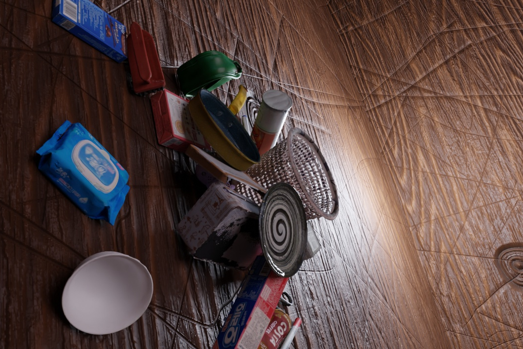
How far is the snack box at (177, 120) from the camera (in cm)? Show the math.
Edges: (150, 96), (210, 149)
Physical span parallel to the image plane ~ 16.9 cm
Span in the image = sqrt((210 - 150)**2 + (149 - 96)**2) = 80 px
Focal length ~ 450 px
Depth = focal length * physical span / span in the image = 450 * 16.9 / 80 = 95.1 cm
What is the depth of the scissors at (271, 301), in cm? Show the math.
Edges: (272, 271), (249, 325)
Physical span parallel to the image plane ~ 13.3 cm
Span in the image = sqrt((272 - 249)**2 + (325 - 271)**2) = 59 px
Depth = focal length * physical span / span in the image = 450 * 13.3 / 59 = 101.4 cm
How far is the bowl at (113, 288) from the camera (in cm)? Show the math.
Edges: (62, 293), (153, 293)
Physical span parallel to the image plane ~ 12.4 cm
Span in the image = 153 - 62 = 91 px
Depth = focal length * physical span / span in the image = 450 * 12.4 / 91 = 61.3 cm
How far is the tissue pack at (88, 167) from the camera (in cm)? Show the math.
Edges: (47, 140), (120, 210)
Physical span parallel to the image plane ~ 15.3 cm
Span in the image = sqrt((120 - 47)**2 + (210 - 140)**2) = 101 px
Depth = focal length * physical span / span in the image = 450 * 15.3 / 101 = 68.2 cm
